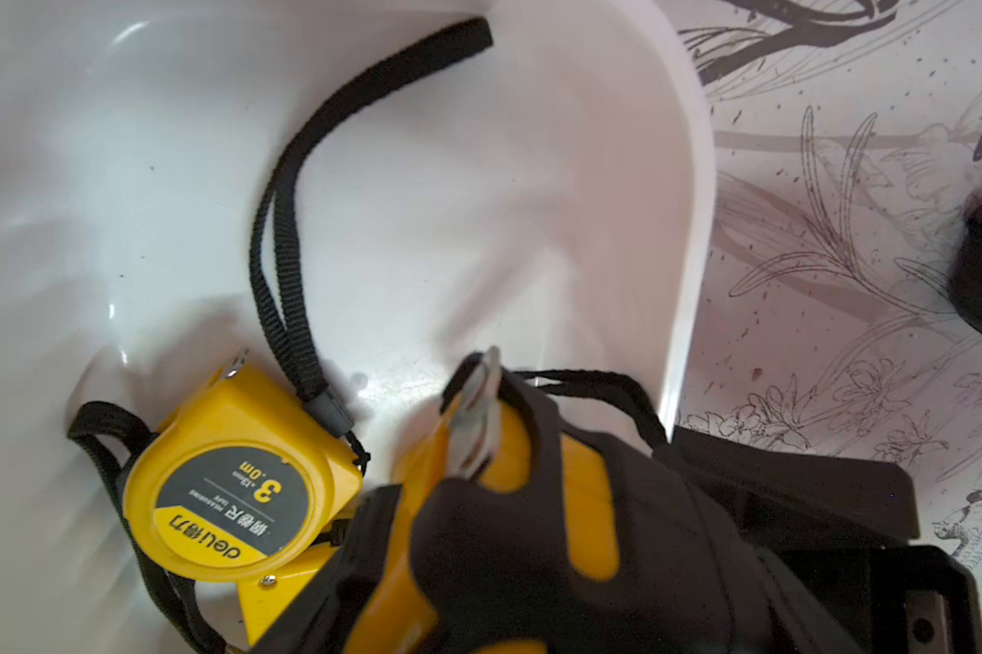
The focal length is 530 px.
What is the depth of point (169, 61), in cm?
13.4
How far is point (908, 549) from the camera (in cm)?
14.7
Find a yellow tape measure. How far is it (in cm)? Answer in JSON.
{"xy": [241, 482], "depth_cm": 15.3}
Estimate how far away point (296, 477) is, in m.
0.16
